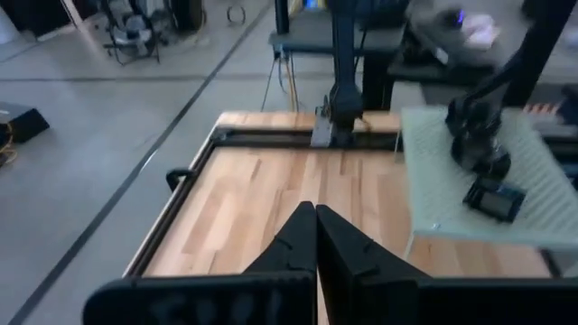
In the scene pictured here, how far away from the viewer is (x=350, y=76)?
64.9cm

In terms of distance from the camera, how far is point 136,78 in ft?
11.360

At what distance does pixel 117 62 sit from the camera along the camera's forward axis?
3.911m

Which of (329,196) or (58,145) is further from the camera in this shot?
(58,145)

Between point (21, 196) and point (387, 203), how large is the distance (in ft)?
8.618

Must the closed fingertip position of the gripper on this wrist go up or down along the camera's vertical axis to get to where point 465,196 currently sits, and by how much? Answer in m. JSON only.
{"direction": "down", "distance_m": 0.028}

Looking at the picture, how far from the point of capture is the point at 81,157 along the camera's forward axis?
7.870ft

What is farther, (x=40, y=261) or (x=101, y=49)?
(x=101, y=49)

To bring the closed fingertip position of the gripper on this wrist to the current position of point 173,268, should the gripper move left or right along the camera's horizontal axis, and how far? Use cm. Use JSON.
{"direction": "left", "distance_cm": 24.0}

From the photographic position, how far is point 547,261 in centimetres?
50.5

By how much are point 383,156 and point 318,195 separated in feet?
0.689

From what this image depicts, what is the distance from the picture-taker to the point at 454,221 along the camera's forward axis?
0.410 meters

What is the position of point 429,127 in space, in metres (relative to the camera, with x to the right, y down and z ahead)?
(0.272, -0.074, 0.574)

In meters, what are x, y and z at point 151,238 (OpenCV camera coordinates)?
(-0.298, 0.156, 0.618)

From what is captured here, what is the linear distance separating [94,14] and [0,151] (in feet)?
10.618

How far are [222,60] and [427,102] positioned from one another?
8.051 feet

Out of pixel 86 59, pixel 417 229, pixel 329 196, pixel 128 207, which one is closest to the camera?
pixel 417 229

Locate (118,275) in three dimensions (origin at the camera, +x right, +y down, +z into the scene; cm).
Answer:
(-91.2, 58.5, 153.1)

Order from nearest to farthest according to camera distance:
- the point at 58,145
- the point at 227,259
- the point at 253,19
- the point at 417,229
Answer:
the point at 417,229 < the point at 227,259 < the point at 58,145 < the point at 253,19

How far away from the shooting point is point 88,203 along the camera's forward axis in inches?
78.17

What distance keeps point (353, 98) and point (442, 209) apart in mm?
341

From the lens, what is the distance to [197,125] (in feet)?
8.429

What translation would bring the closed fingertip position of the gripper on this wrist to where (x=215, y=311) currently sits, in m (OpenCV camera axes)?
(-0.020, -0.001, -0.073)

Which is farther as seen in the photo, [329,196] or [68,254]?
[68,254]

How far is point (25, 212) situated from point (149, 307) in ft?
8.744

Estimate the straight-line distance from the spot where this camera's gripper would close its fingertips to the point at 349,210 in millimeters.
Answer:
541

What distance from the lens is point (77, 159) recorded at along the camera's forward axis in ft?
7.821
